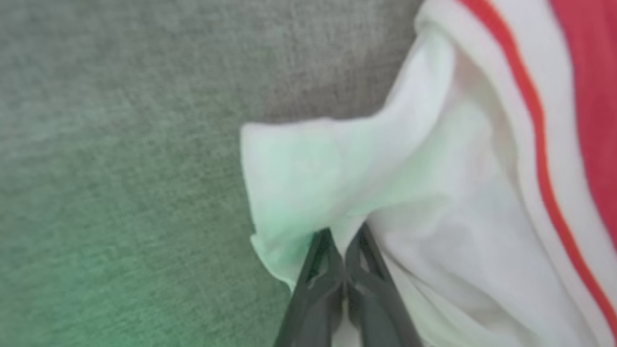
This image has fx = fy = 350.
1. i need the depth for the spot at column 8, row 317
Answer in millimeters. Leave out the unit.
79
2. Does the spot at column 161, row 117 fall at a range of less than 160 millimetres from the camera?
yes
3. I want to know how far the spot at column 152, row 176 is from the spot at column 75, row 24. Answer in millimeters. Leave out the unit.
31
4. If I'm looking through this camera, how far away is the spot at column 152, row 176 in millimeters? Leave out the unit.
75
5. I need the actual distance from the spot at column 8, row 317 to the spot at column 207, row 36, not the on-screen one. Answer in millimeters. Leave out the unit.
76
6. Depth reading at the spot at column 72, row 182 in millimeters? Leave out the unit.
73
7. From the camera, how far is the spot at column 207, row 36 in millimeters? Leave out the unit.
69
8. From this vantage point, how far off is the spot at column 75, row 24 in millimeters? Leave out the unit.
66
